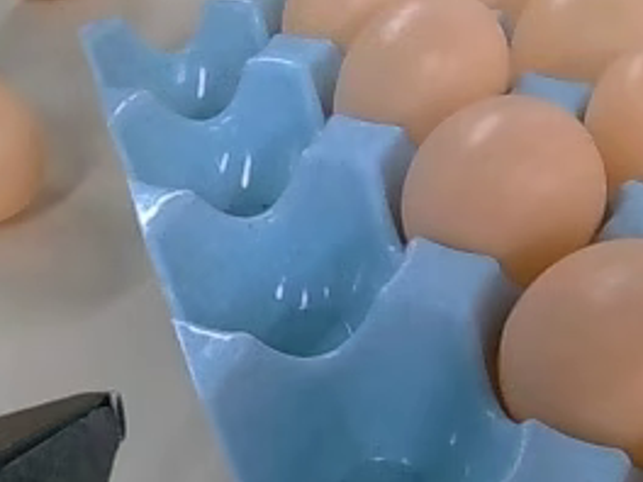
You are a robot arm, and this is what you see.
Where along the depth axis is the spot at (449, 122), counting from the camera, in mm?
Close to 198 mm.
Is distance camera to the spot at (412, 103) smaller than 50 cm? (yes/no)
Yes
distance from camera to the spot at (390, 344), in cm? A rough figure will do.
Looks like 17 cm.
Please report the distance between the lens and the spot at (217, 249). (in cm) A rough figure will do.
20 cm from the camera.
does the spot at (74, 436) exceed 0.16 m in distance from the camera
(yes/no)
No
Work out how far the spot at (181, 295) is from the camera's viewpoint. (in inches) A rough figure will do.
Approximately 8 in.
